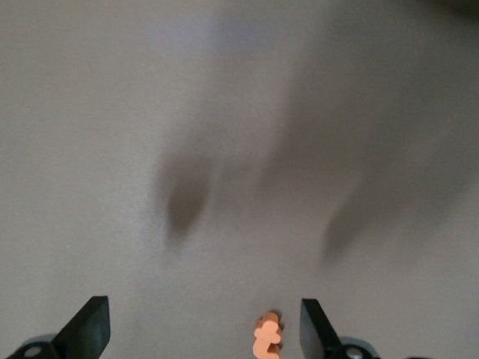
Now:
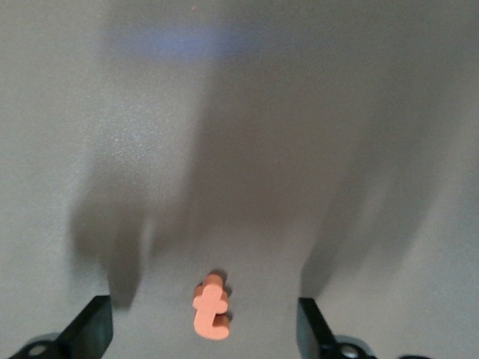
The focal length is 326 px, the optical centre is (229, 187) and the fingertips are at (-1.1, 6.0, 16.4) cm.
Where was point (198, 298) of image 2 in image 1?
[259, 330]
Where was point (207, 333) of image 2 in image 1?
[262, 357]
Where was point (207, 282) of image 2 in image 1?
[266, 318]
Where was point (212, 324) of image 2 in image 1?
[266, 350]
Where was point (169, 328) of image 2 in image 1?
[232, 347]
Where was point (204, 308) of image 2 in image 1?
[262, 338]
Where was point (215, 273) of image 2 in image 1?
[273, 312]
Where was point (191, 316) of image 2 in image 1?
[251, 342]
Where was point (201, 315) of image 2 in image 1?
[259, 343]
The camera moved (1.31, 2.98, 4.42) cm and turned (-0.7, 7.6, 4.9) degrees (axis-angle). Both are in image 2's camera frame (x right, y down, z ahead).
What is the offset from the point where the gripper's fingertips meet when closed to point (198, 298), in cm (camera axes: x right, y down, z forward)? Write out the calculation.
Same point in image 1: (259, 330)
Lens distortion: small
Corrected for the turn = (259, 330) rotated by (0.7, -7.6, -4.9) degrees = (227, 323)
Parallax in x = 227 - 198 = 29 px
Pixels from centre = 227 - 229 = -2 px
Depth = (focal length * move right - pixels from centre * move ahead) / parallax = (326 * 1.31 - (-2) * 4.42) / 29 = (427.06 - (-8.84)) / 29 = 435.9 / 29 = 15.0 cm
Right of the camera = (x - centre x) * depth / focal length = (198 - 229) * 15.0 / 326 = -1.4 cm
Down from the camera = (y - centre y) * depth / focal length = (298 - 187) * 15.0 / 326 = 5.1 cm
From the fingertips = (right, down, depth) - fingertips = (-1.4, 5.1, 15.0) - (-1.1, 6.0, 16.4) = (-0.3, -0.9, -1.4) cm
Would the fingertips close on that exact spot? yes
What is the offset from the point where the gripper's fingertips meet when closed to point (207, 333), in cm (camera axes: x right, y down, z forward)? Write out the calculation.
Same point in image 1: (262, 357)
Lens distortion: small
Corrected for the turn = (262, 357) rotated by (0.7, -7.6, -4.9) degrees = (233, 349)
Parallax in x = 233 - 207 = 26 px
Pixels from centre = 233 - 229 = 4 px
Depth = (focal length * move right - pixels from centre * move ahead) / parallax = (326 * 1.31 - 4 * 4.42) / 26 = (427.06 - 17.68) / 26 = 409.38 / 26 = 15.7 cm
Right of the camera = (x - centre x) * depth / focal length = (207 - 229) * 15.7 / 326 = -1.1 cm
Down from the camera = (y - centre y) * depth / focal length = (333 - 187) * 15.7 / 326 = 7.0 cm
From the fingertips = (right, down, depth) - fingertips = (-1.1, 7.0, 15.7) - (-1.1, 6.0, 16.4) = (0.0, 1.0, -0.7) cm
Would the fingertips close on that exact spot? maybe
